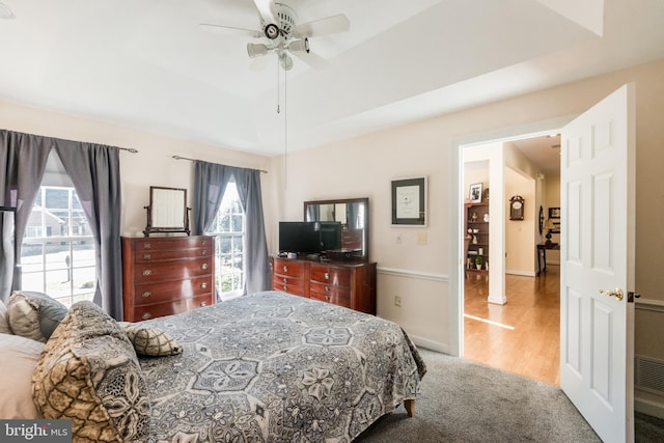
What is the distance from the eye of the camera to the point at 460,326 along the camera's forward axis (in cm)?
297

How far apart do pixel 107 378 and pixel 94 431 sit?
141 mm

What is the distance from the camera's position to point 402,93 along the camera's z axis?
265 cm

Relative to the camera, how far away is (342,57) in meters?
2.65

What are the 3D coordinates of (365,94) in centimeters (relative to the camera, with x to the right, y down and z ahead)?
(33, -126, 285)

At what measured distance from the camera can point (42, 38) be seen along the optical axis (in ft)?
7.22

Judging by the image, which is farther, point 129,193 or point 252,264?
point 252,264

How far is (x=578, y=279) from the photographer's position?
84.4 inches

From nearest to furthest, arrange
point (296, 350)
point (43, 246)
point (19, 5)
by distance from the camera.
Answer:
point (296, 350), point (19, 5), point (43, 246)

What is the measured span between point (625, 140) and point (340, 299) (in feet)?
9.02

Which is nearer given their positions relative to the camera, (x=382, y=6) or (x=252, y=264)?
(x=382, y=6)

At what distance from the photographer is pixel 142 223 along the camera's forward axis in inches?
143

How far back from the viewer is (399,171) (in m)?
3.44

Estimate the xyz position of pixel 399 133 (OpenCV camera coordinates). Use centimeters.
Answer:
(81, -105, 343)

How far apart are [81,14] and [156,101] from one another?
3.44ft

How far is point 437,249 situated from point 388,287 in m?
0.80

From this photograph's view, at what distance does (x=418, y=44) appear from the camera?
7.49 ft

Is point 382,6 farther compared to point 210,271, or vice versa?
point 210,271

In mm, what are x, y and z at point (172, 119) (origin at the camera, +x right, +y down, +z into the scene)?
(-1851, -1181, 3344)

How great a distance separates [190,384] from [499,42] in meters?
2.82

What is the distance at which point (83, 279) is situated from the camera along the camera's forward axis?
10.6ft

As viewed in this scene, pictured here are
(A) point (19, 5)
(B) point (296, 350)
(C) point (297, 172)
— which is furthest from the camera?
(C) point (297, 172)

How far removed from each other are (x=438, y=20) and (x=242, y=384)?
2.62 m
